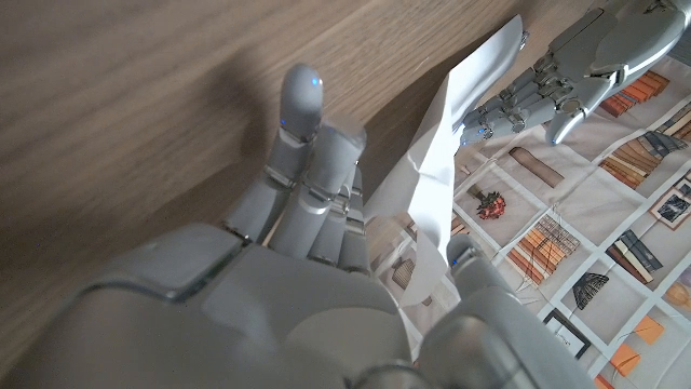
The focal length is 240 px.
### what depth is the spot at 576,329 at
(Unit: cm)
59.9 centimetres

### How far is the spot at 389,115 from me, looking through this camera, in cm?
19.8 centimetres

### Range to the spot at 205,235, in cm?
7.2 centimetres

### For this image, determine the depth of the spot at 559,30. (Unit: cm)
48.0 centimetres

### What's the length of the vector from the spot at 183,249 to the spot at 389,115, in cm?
17.2 centimetres

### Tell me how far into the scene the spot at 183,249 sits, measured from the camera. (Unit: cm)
6.5 centimetres

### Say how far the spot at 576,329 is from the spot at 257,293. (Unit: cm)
83.9 centimetres

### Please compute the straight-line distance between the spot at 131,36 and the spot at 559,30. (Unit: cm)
69.0 centimetres

